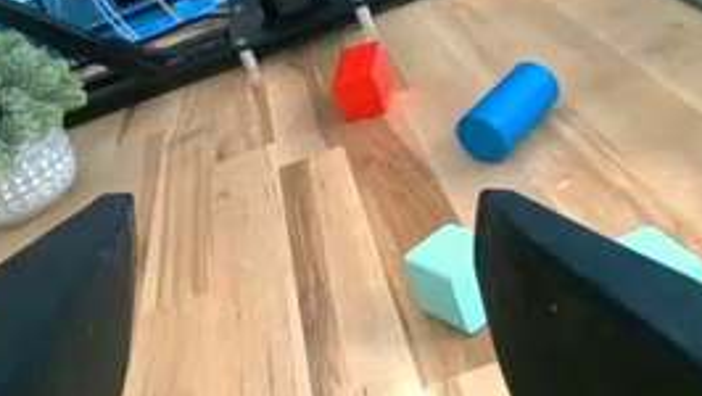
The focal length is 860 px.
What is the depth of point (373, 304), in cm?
39.3
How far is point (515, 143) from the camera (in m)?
0.471
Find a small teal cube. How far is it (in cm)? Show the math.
Pixel: (439, 262)
Endpoints: (437, 232), (450, 323)
Size in the image = √((450 - 437)² + (323 - 232)²) = 92 px
True size ≈ 3.8 cm
Depth = focal length × true size / size in the image = 860 × 3.8 / 92 = 35.5 cm
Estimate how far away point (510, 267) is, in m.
0.094
